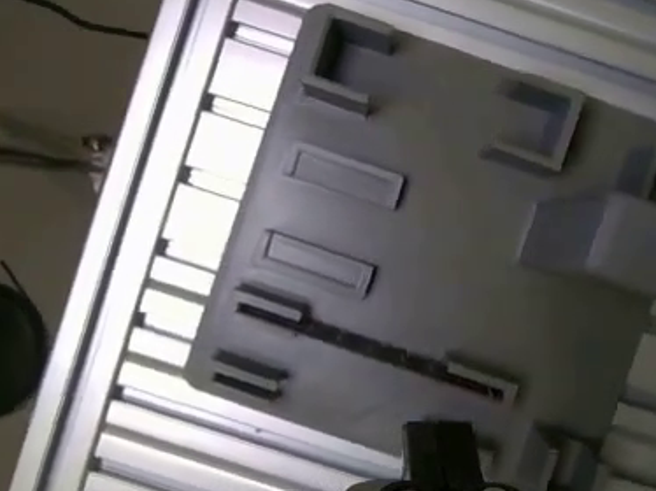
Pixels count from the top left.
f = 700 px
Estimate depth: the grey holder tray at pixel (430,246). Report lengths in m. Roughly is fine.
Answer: 0.35 m
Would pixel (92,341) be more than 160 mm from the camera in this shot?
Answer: Yep
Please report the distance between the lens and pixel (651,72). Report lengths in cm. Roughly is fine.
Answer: 35 cm
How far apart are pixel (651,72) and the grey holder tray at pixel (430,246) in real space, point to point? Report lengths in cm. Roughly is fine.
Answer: 15 cm
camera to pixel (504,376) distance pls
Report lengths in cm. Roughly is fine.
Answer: 35 cm
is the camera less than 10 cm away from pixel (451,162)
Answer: Nope
